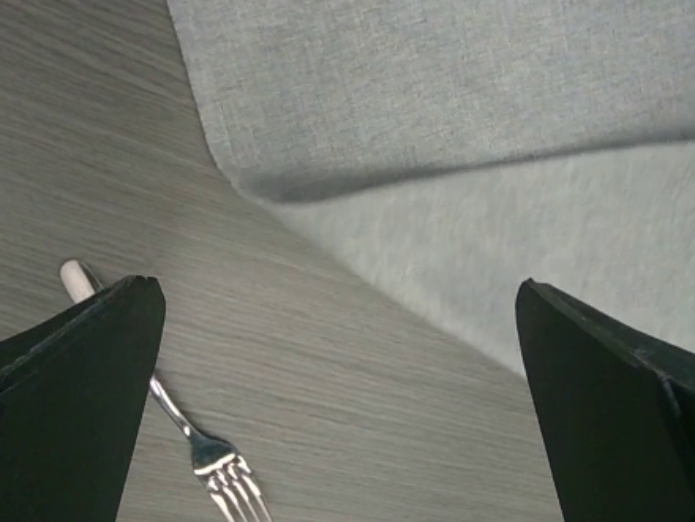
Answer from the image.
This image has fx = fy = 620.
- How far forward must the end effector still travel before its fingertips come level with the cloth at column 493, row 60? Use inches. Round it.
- The cloth at column 493, row 60: 7 in.
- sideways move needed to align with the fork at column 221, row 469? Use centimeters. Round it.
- My estimate is 6 cm left.
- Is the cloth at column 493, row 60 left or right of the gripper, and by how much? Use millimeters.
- Approximately 76 mm right.
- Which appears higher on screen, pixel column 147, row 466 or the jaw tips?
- The jaw tips are higher in the image.
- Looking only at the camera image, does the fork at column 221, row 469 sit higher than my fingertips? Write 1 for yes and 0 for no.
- 0.
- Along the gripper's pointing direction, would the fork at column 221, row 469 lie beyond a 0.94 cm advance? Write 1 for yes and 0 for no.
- 1
